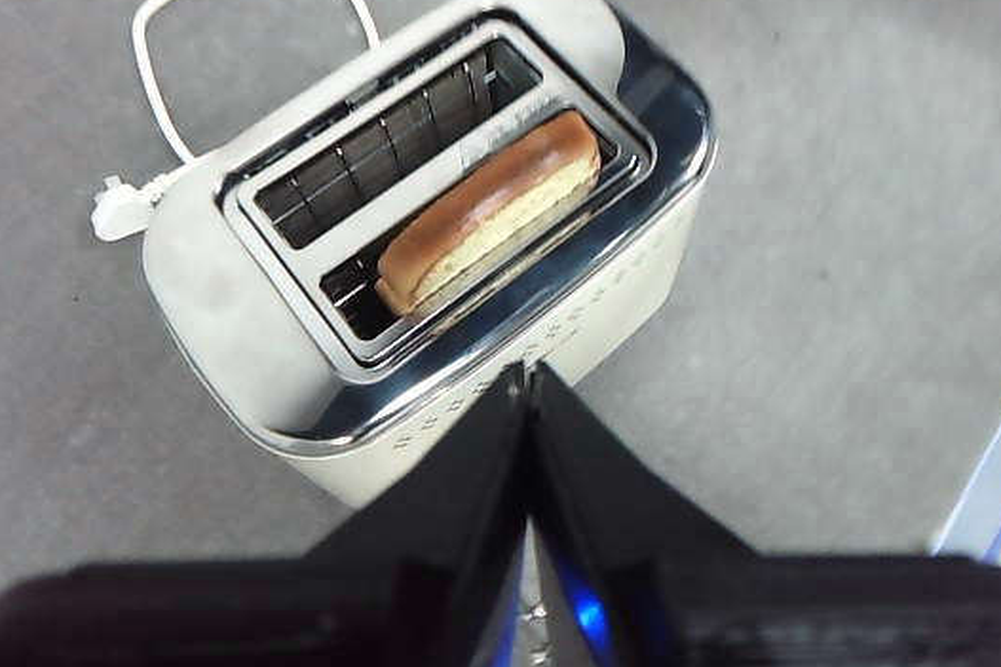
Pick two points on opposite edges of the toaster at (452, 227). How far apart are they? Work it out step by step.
Real span ≈ 24.7 cm
Opposite edges: (203, 383), (690, 79)
Span in pixels = √((690 - 203)² + (383 - 79)²) = 574 px
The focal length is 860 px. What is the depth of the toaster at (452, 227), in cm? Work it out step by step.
Distance from the camera = focal length · real span / span in pixels = 860 · 24.7 / 574 = 37.0 cm
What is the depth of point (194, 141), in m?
0.606
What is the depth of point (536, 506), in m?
0.111
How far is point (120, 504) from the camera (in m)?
0.500
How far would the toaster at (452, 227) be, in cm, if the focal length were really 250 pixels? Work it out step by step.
Distance from the camera = focal length · real span / span in pixels = 250 · 24.7 / 574 = 10.8 cm
